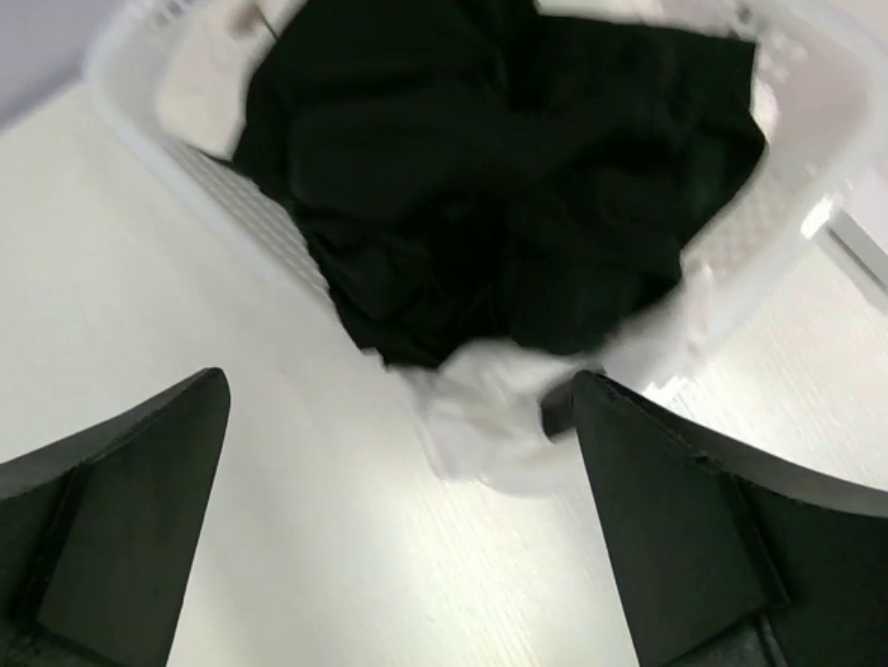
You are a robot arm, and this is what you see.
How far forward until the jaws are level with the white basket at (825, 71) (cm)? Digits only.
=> 17.2
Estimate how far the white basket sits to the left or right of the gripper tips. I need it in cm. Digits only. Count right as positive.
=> 18.8
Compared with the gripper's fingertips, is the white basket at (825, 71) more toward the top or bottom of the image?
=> top
